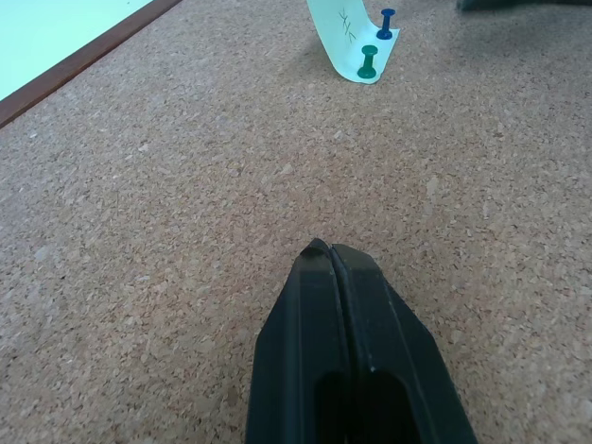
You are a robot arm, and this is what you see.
Okay, point 142,352 versus point 413,63: which one's closer to the camera? Reply in plain English.
Looking at point 142,352 and point 413,63, the camera sits closer to point 142,352.
Okay, point 295,166 versus point 127,111: which one's closer to the camera? Reply in plain English.
Looking at point 295,166 and point 127,111, the camera sits closer to point 295,166.
Okay, point 116,412 versus point 519,134: which one's closer to the camera? Reply in plain English.
Looking at point 116,412 and point 519,134, the camera sits closer to point 116,412.
